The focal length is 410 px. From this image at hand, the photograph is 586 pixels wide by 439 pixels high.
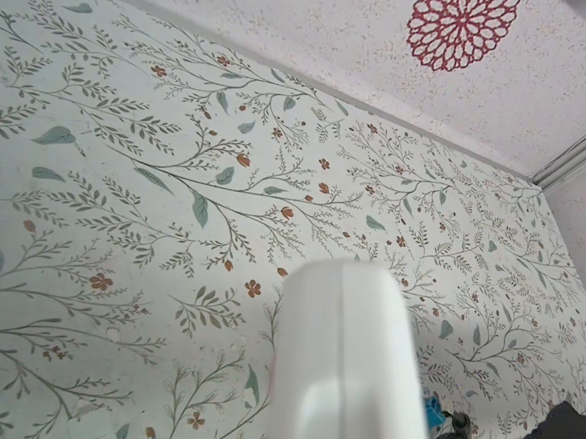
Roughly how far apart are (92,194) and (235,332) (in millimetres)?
165

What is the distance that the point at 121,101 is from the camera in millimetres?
456

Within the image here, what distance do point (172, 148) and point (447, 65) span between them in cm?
47.5

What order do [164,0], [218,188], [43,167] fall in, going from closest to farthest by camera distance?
[43,167]
[218,188]
[164,0]

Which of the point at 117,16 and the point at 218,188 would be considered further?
the point at 117,16

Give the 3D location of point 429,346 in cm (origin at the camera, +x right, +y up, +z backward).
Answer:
(16.7, -14.7, -47.6)

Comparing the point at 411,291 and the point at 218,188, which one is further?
the point at 411,291

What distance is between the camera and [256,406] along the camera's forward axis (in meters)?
0.35

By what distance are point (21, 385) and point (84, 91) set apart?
0.860ft

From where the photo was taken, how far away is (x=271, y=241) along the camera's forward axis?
0.45 metres

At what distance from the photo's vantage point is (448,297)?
0.54 m

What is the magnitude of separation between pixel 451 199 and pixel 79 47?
1.732 ft

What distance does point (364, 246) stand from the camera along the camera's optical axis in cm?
51.2

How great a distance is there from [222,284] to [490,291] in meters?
0.42

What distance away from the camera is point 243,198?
1.520ft

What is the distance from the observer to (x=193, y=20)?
58.2 centimetres

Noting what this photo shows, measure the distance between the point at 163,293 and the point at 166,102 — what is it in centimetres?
21.2

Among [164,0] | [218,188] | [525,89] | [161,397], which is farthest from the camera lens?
[525,89]

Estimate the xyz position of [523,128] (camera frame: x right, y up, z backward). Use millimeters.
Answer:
(475, 175, -801)

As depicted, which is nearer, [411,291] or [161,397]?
[161,397]

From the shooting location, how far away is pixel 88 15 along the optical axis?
0.50 metres

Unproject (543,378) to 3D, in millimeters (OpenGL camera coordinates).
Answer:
(371, -222, -545)

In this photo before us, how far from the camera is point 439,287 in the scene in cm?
53.8
